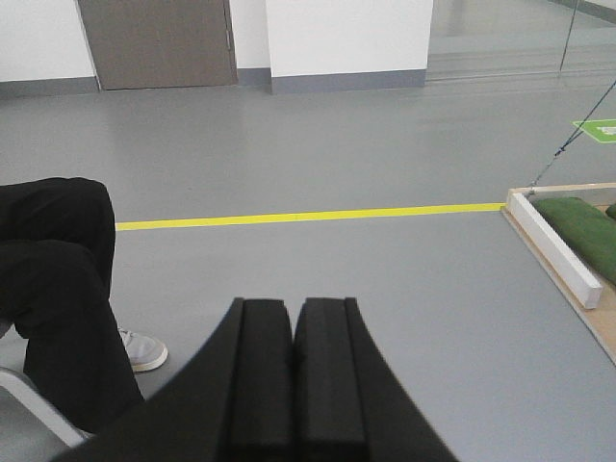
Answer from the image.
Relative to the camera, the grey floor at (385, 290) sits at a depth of 5 feet.
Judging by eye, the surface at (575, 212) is 5 feet from the camera.
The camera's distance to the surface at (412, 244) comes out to 5 feet.
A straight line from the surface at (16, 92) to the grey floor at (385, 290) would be 10 feet long.
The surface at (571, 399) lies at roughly 4 feet from the camera.
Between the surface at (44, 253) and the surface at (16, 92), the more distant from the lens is the surface at (16, 92).
